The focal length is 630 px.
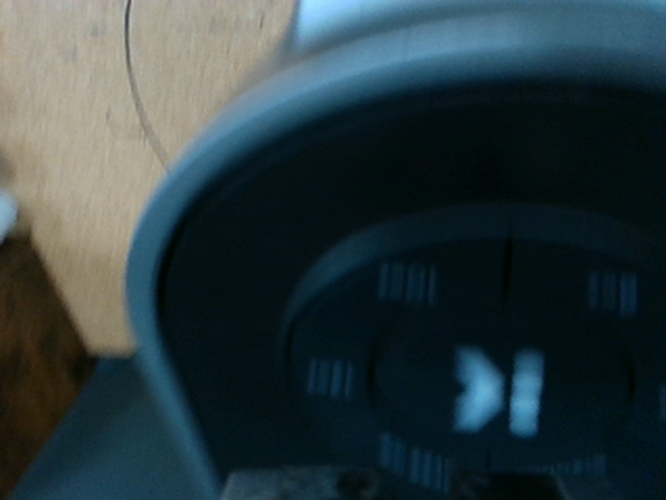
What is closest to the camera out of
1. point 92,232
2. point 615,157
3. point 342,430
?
point 615,157

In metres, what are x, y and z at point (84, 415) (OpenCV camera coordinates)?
(-0.225, 0.144, 0.555)

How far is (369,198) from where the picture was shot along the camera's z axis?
0.267 ft

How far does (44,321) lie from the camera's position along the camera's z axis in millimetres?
543

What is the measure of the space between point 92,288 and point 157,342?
1.589ft

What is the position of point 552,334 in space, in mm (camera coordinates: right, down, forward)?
(29, 12, 90)

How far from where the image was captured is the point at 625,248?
3.12 inches

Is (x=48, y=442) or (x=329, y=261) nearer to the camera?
(x=329, y=261)

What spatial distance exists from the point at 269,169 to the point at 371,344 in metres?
0.033

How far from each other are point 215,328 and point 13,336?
1.560ft

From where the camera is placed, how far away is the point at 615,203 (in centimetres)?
7.6

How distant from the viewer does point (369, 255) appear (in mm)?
86

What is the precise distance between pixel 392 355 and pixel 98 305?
0.516m

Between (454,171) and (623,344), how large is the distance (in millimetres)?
36

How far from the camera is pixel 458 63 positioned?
6.9 cm

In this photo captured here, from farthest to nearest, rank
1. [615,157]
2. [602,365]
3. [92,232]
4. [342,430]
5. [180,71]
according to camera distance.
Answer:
[92,232], [180,71], [342,430], [602,365], [615,157]

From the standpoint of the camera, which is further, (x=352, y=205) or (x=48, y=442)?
(x=48, y=442)

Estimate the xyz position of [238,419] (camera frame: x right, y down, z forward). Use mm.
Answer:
(-20, 32, 118)

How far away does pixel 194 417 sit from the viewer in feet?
0.390

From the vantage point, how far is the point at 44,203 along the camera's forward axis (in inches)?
19.69

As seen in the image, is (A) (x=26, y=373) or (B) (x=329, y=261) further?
(A) (x=26, y=373)

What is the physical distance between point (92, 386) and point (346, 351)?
54.8cm

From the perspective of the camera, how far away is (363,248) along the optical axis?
0.086m
